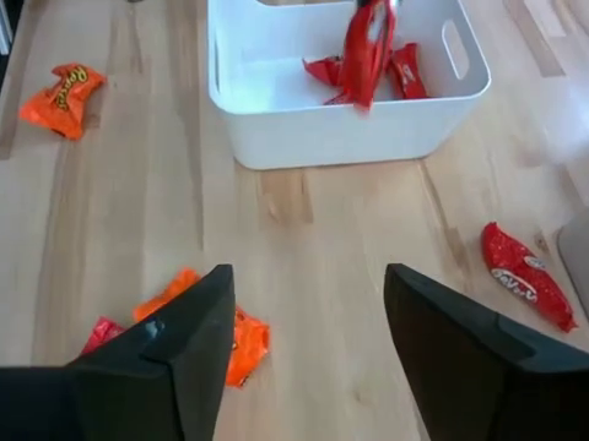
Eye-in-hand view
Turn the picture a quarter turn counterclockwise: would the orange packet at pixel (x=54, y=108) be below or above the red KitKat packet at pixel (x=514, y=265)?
below
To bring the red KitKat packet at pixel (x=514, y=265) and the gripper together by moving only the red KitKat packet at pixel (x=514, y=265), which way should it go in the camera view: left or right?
left
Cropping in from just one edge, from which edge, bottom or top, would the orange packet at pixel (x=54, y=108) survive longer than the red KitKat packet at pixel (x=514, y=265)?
bottom
